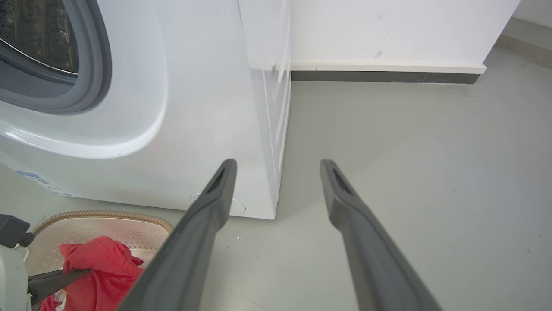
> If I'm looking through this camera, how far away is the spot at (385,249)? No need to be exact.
6cm.
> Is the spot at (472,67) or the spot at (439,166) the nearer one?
The spot at (439,166).
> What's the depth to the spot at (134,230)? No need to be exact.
39cm.
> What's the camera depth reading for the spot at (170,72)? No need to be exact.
20cm.
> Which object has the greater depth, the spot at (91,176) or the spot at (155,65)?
The spot at (91,176).
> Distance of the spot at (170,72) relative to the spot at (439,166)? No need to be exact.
64cm.
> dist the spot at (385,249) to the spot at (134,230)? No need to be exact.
46cm.
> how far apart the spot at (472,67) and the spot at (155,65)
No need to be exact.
95cm.
